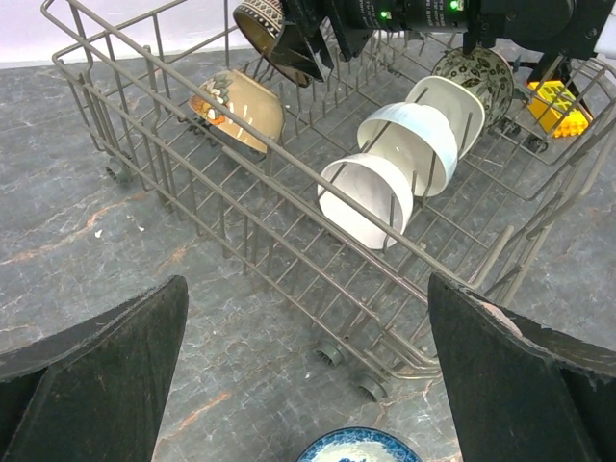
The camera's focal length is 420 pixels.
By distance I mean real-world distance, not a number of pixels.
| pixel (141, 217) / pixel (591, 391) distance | 505 mm |
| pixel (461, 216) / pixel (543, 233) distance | 200 mm |
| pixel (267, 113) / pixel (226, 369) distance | 277 mm |
